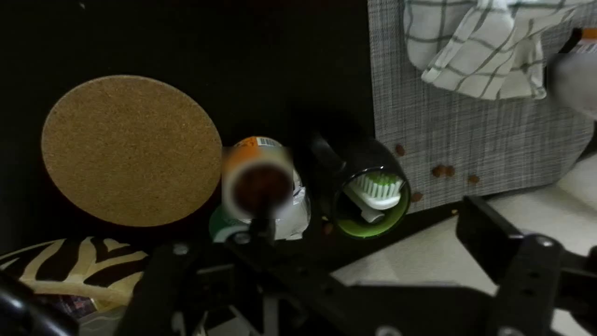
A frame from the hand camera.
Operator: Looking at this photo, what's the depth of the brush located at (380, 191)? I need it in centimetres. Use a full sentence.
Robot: The range from the camera to the brush located at (380, 191) is 34.5 cm.
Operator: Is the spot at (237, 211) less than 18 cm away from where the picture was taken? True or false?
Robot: false
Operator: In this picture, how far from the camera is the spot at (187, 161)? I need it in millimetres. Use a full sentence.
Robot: From the viewpoint of this photo, the spot at (187, 161) is 396 mm away.
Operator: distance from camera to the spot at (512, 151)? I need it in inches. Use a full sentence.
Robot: Looking through the camera, the spot at (512, 151) is about 19.8 in away.
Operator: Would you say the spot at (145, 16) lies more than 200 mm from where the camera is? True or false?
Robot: true
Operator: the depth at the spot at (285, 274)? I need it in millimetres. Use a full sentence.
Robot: Seen from the camera, the spot at (285, 274) lies at a depth of 89 mm.
